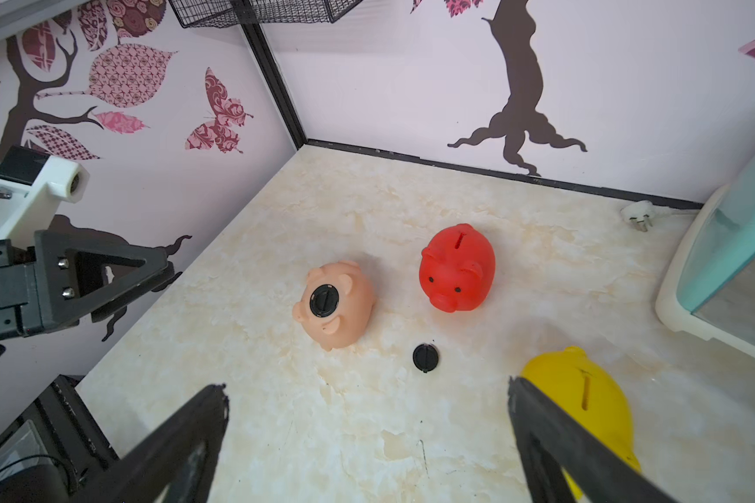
1. Looking down the gripper's axis, how far ahead of the tips is the glossy peach-pink plastic pig?
10.1 inches
2. Tell me the sideways offset of the glossy peach-pink plastic pig relative to the end effector.
Left: 0.8 inches
